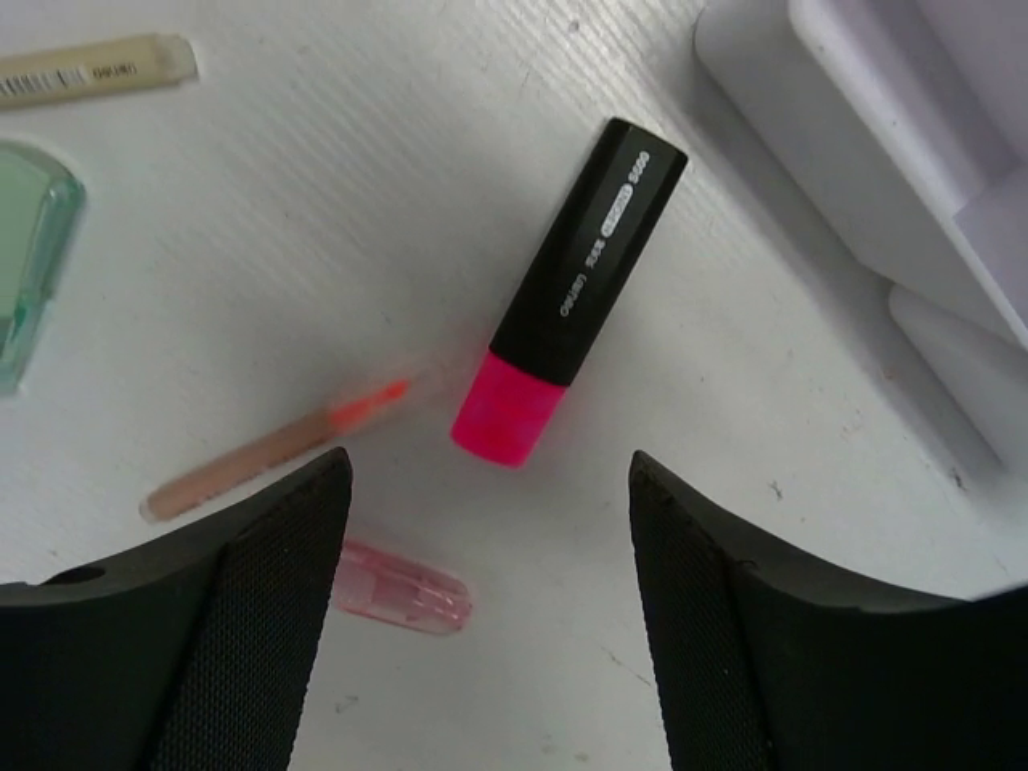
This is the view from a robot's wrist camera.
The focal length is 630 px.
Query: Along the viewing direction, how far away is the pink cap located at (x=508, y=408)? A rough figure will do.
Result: The depth is 190 mm.
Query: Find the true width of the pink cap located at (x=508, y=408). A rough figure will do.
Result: roughly 25 mm
